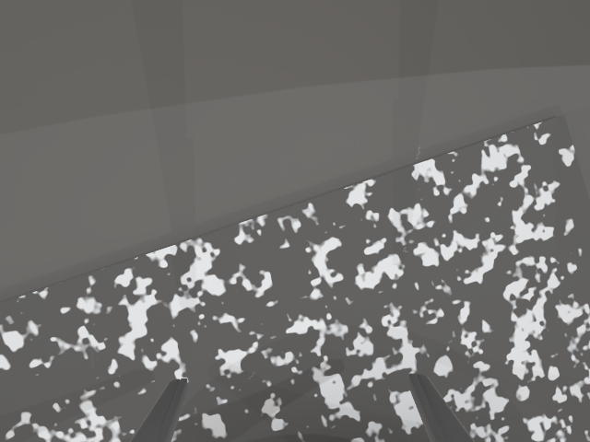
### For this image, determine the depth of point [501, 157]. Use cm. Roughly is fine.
16

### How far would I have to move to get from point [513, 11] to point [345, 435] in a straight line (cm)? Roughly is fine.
17

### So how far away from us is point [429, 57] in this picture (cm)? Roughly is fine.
16

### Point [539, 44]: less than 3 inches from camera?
no

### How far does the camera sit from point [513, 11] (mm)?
163

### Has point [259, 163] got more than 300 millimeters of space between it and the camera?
no

